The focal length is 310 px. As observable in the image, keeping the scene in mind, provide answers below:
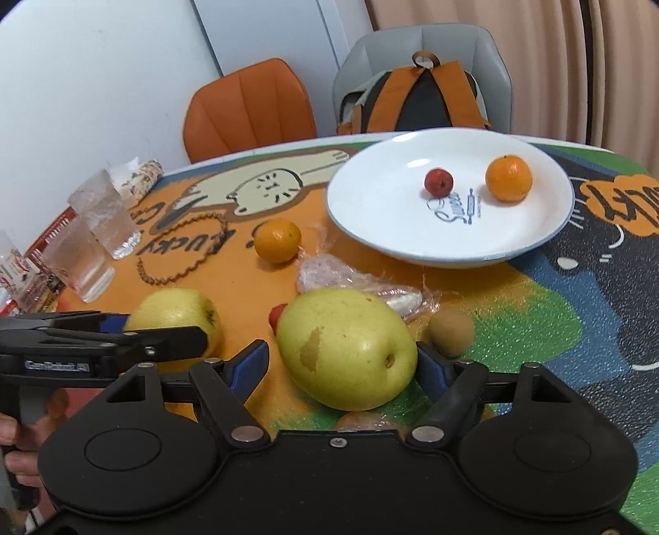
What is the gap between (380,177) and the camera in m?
0.293

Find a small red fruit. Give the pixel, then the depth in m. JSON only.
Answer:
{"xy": [438, 180], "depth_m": 0.254}

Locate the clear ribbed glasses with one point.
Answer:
(103,213)

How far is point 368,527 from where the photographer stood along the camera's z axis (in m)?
0.034

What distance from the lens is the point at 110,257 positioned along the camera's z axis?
15.16 inches

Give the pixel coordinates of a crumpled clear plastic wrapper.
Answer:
[354,283]

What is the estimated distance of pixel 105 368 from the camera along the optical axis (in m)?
0.111

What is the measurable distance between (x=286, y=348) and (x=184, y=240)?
300 millimetres

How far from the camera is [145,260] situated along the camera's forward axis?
0.356 metres

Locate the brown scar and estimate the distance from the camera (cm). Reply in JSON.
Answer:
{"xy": [311, 350], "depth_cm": 11.5}

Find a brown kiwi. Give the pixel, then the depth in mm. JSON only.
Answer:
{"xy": [451, 332], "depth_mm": 157}

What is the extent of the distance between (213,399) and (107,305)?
1.168 ft

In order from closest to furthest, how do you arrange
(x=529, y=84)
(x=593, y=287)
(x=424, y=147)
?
(x=593, y=287) < (x=424, y=147) < (x=529, y=84)

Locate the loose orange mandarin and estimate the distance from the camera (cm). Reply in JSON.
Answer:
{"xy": [276, 241], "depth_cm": 24.8}

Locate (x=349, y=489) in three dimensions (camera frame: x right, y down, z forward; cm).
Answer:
(0.2, 3.7, 4.3)

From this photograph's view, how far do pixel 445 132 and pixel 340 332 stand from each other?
10.81 inches

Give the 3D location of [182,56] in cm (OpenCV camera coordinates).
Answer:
(-59.7, -82.1, 84.2)

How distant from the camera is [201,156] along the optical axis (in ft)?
3.254

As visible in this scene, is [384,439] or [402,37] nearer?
[384,439]

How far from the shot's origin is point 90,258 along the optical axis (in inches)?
12.40

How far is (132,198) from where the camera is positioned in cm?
53.8

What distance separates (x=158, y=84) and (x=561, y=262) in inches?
47.18

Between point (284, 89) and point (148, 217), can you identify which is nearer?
point (148, 217)
